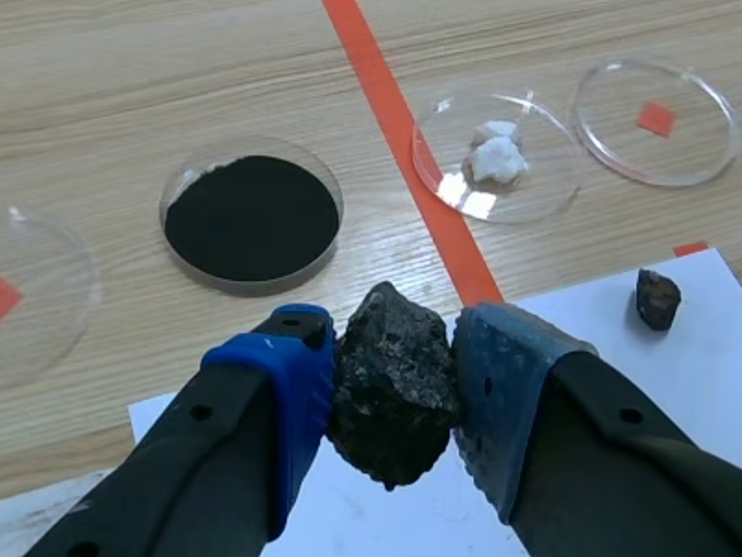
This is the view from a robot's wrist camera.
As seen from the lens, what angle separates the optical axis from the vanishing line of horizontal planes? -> Roughly 56 deg
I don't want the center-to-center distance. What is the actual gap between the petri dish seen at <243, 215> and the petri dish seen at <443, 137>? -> Roughly 1.7 inches
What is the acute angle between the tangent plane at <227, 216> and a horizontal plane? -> Roughly 2 deg
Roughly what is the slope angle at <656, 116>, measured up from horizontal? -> Roughly 0 deg
